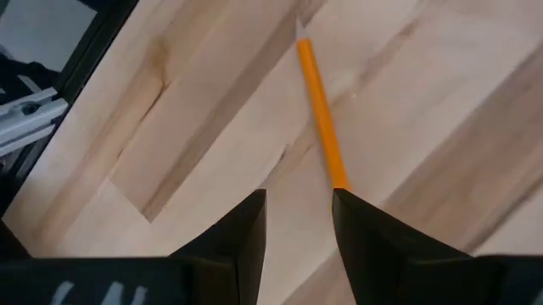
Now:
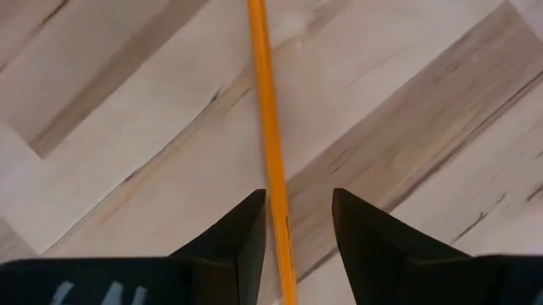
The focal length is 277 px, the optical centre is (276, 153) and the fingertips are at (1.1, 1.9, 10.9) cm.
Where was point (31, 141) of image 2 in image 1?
[143, 209]
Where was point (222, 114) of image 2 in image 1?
[291, 169]
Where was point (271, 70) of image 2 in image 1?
[331, 123]
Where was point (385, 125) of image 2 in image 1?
[455, 158]
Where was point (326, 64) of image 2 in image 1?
[382, 109]
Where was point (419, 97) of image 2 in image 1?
[489, 124]
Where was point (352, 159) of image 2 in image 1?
[424, 196]
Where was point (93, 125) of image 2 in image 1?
[186, 191]
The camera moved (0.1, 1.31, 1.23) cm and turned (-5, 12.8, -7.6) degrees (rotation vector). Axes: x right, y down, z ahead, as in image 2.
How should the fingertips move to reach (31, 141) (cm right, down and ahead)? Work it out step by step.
In image 1: (143, 209)
Lens distortion: small
With the camera's turn undone = (143, 209) rotated by (5, -12.8, 7.6) degrees = (53, 166)
Disparity in y = 166 - 141 = 25 px
Pixels from centre = 166 - 153 = 13 px
Depth = (focal length * move down - pixels from centre * move ahead) / disparity = (277 * 1.31 - 13 * 1.23) / 25 = (362.87 - 15.99) / 25 = 346.88 / 25 = 13.9 cm
Right of the camera ~ -12.5 cm
Down from the camera ~ -0.6 cm
From the fingertips = (right, down, depth) - fingertips = (-12.5, -0.6, 13.9) - (1.1, 1.9, 10.9) = (-13.6, -2.5, 3.0) cm
If I closed now, would that point be between the fingertips? no
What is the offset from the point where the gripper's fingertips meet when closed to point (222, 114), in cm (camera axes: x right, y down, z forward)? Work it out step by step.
In image 1: (291, 169)
Lens distortion: small
With the camera's turn undone = (291, 169) rotated by (5, -12.8, 7.6) degrees = (228, 143)
Disparity in y = 143 - 114 = 29 px
Pixels from centre = 143 - 153 = -10 px
Depth = (focal length * move down - pixels from centre * move ahead) / disparity = (277 * 1.31 - (-10) * 1.23) / 29 = (362.87 - (-12.3)) / 29 = 375.17 / 29 = 12.9 cm
Right of the camera = (x - centre x) * depth / focal length = (222 - 276) * 12.9 / 277 = -2.5 cm
Down from the camera = (y - centre y) * depth / focal length = (114 - 153) * 12.9 / 277 = -1.8 cm
From the fingertips = (right, down, depth) - fingertips = (-2.5, -1.8, 12.9) - (1.1, 1.9, 10.9) = (-3.6, -3.7, 2.0) cm
If I closed now, would that point be between the fingertips? no
